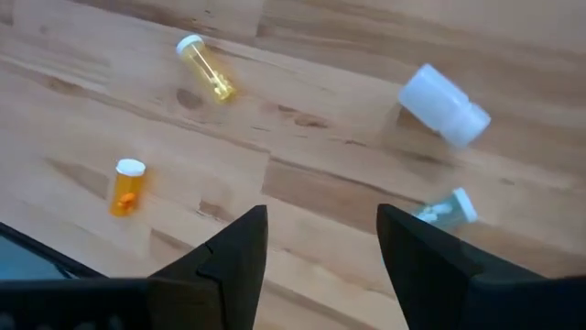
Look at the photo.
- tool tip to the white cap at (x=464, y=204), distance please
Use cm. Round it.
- about 16 centimeters
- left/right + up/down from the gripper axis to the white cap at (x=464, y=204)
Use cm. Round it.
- right 11 centimeters, down 5 centimeters
